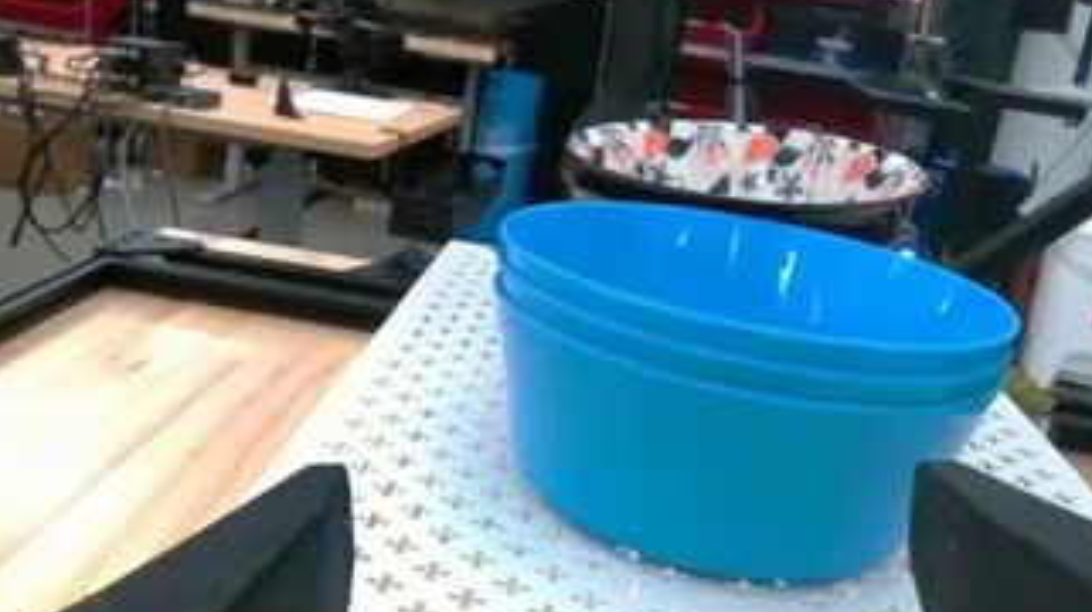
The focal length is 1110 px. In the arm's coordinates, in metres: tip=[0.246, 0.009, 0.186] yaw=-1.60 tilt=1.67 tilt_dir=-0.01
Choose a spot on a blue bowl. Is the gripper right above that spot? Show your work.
Blue bowl: pixel (756, 382)
Spot straight below the gripper: below the picture
Gap right in the picture ≈ 0.031 m
Gap up in the picture ≈ 0.098 m
Picture right, in the arm's axes = (cos(yaw), sin(yaw)) = (cos(-1.60), sin(-1.60)) = (-0.029, -1.000)
Picture up, in the arm's axes = (-sin(yaw), cos(yaw)) = (1.000, -0.029)
Move = gap right × picture right + gap up × picture up = 0.031 × (-0.029, -1.000) + 0.098 × (1.000, -0.029) = (0.097, -0.034) m
New position = tip + move = (0.246, 0.009) + (0.097, -0.034) = (0.343, -0.025) m
Distance to move = √(0.097² + (-0.034)²) = 0.103 m
Lined up (within 0.02 m)? 0.103 ≥ 0.02, so no
